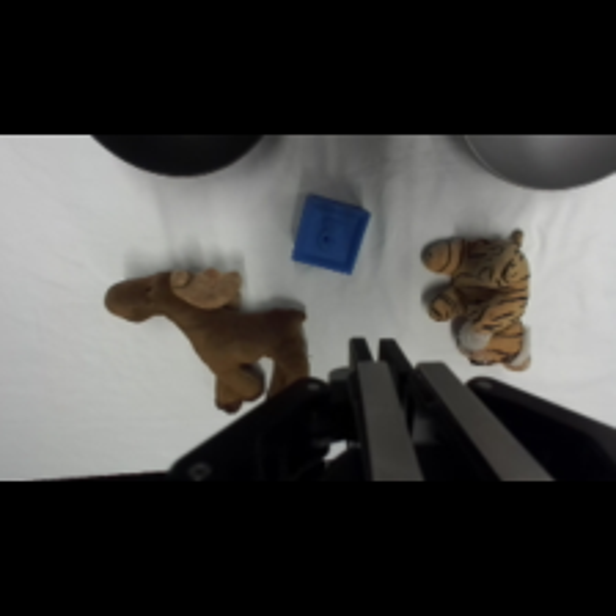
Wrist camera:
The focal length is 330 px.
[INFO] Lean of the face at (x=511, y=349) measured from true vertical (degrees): 86
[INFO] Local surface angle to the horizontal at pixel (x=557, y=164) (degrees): 54
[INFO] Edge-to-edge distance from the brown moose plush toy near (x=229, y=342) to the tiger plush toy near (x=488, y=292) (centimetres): 12.5
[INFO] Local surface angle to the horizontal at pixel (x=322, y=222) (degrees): 4
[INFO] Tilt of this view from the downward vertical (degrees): 20
